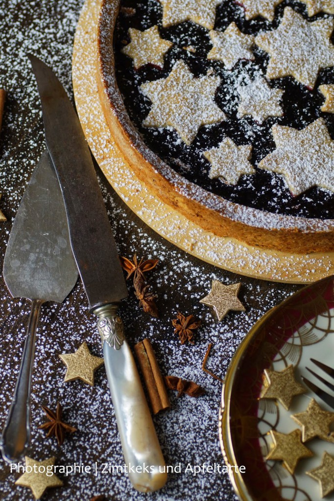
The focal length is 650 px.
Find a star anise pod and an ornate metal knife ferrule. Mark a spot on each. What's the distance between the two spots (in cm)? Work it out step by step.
Star anise pod: pixel (56, 423), depth ~ 43.3 cm
Ornate metal knife ferrule: pixel (110, 326), depth ~ 44.0 cm
Difference in the image plane ~ 7.4 cm
Depth difference = 44.0 - 43.3 = 0.7 cm
Distance = sqrt(difference in the image plane**2 + depth difference**2) = sqrt(7.4**2 + 0.7**2) = 7.4 cm
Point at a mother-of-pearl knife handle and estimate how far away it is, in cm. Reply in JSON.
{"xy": [131, 405], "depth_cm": 42.1}
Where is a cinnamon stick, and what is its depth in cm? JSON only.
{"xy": [152, 376], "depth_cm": 44.3}
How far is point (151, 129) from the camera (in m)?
0.47
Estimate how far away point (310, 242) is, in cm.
45.0
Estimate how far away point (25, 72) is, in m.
0.52
